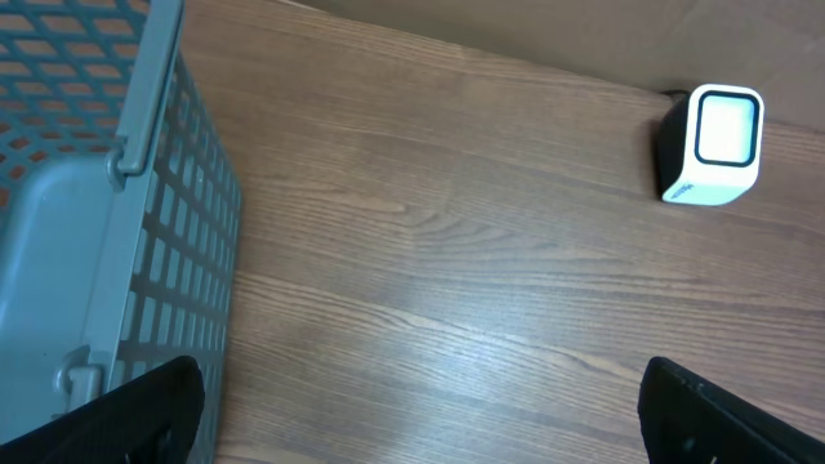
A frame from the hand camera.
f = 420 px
<question>Euclidean distance, fingertips → the grey basket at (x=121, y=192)? Give it in metres.</question>
<answer>0.193</answer>
